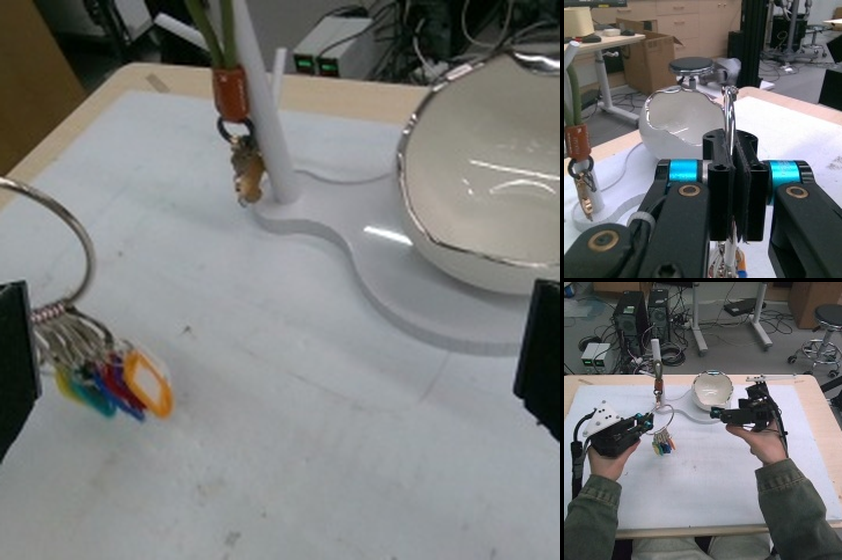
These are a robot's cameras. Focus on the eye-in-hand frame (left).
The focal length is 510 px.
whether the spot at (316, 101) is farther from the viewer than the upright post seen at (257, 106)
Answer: yes
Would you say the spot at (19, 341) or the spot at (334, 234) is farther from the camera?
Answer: the spot at (334, 234)
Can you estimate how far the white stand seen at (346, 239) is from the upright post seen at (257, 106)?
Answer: 11 cm
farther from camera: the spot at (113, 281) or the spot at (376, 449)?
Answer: the spot at (113, 281)
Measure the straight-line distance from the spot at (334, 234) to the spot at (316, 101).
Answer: 21 cm
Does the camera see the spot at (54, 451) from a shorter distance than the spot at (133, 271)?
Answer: yes
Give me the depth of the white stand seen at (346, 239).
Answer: 36 cm
